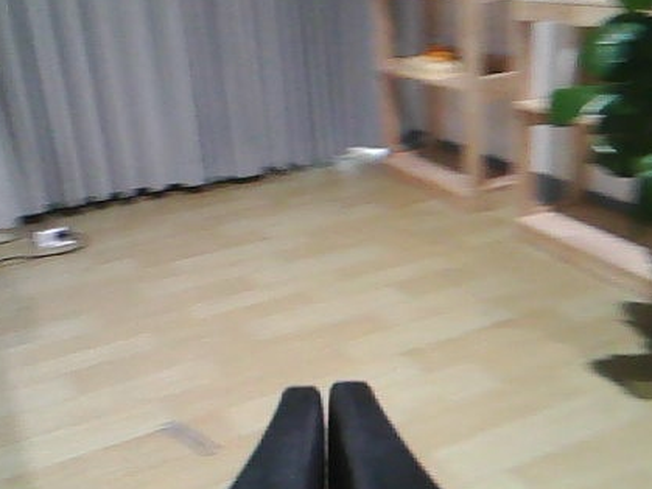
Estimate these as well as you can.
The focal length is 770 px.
From the camera, how far is point (273, 385)?
(1) 1.84 m
(2) 4.01 m
(1)
Depth estimate for point (383, 117), please.
(1) 5.24 m
(2) 3.41 m
(2)
What is the Euclidean distance between point (273, 385) and point (425, 354)?
(1) 0.39 m
(2) 0.66 m
(1)
How far back from the lens is point (425, 354)?
(1) 1.93 m
(2) 3.02 m
(1)
What's the camera depth reading for point (171, 274)?
(1) 0.85 m
(2) 1.21 m
(3) 2.48 m
(4) 1.73 m
(3)
